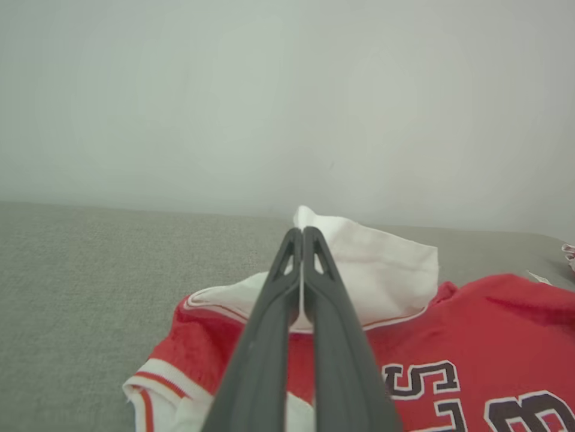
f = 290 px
Q1. What's the distance from my viewpoint to the pale wall located at (299,90)? Give it in centimeters. Answer in JSON.
A1. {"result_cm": 44.2}

Q2. What's the distance from my viewpoint to point (415,125)? Give it in centimeters. Answer in JSON.
A2. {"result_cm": 50.8}

Q3. What's the distance from my viewpoint to point (452,368)? Give it in centimeters. Answer in JSON.
A3. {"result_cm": 21.0}

Q4. What's the distance from my viewpoint to point (164,320)? Give it in centimeters. Answer in JSON.
A4. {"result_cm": 20.0}

Q5. What's the distance from my viewpoint to point (29,176)? Give it in centimeters. Answer in JSON.
A5. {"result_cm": 42.4}

